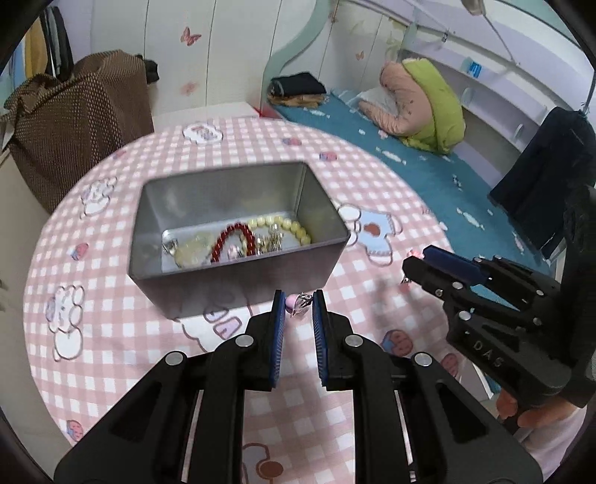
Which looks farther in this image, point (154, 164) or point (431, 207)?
point (431, 207)

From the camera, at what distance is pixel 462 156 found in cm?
129.3

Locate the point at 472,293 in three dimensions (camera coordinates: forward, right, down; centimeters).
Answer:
(10.0, 9.9, 3.1)

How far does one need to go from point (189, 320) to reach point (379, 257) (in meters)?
0.190

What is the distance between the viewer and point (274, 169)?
19.1 cm

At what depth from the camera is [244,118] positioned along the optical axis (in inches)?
15.53

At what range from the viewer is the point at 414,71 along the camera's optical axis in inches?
38.89

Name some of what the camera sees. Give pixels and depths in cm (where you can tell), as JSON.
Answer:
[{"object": "grey metal tin", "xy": [238, 268], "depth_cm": 12.5}, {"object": "small pink clip charm", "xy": [297, 303]}]

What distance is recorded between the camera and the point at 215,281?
12.8 centimetres

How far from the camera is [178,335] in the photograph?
0.149 m

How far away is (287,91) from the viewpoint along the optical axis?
1124mm

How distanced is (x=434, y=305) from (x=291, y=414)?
17.3 cm

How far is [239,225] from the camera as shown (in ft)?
0.685

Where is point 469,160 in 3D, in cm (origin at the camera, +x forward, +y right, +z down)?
(124.8, 124.7, -57.8)

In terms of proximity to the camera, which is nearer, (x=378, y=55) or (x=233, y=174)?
(x=233, y=174)

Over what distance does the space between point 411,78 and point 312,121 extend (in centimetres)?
71.2

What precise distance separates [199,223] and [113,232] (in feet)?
0.356

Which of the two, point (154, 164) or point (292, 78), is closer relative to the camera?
point (154, 164)
